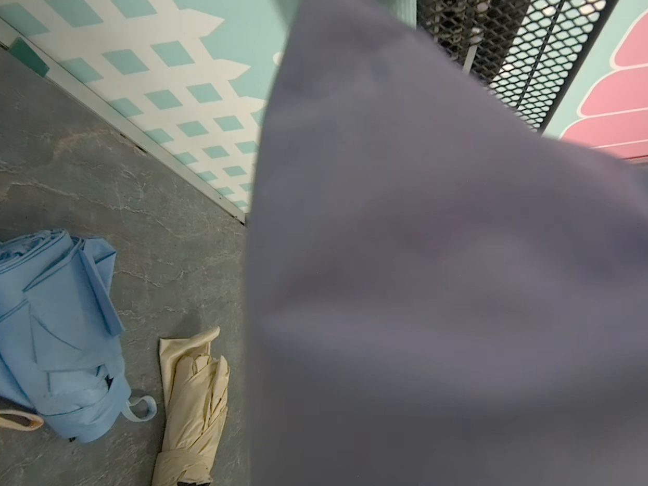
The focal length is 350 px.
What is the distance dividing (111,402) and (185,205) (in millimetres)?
270

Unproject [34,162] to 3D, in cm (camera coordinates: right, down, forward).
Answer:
(-23.7, -6.6, 34.4)

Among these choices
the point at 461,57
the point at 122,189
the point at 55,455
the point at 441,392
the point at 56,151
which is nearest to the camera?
the point at 441,392

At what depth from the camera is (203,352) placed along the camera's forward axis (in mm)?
500

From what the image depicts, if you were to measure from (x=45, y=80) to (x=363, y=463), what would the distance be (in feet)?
1.375

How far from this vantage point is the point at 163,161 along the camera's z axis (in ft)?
1.754

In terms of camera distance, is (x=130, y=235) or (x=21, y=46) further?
(x=130, y=235)

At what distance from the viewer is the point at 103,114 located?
44.2cm

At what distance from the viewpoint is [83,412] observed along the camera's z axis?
0.324 metres

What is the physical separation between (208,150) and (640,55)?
0.629m

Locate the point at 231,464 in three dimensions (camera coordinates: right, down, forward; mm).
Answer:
(-134, 321, 605)

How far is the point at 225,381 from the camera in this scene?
0.490m

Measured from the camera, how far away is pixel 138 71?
41.4 centimetres

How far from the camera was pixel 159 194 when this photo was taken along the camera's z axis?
495 millimetres

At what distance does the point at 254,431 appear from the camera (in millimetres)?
94

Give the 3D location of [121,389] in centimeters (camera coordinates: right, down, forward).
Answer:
(-16.9, 11.8, 35.1)

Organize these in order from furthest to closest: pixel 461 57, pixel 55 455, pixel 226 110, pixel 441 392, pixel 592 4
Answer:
pixel 226 110 → pixel 55 455 → pixel 461 57 → pixel 592 4 → pixel 441 392

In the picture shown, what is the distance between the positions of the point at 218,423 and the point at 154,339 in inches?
4.83

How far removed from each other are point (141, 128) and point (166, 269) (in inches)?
7.02

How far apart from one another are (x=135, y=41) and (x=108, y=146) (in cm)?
10.8

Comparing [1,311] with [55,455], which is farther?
[55,455]

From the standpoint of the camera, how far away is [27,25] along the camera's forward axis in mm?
361

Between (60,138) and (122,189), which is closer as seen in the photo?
(60,138)
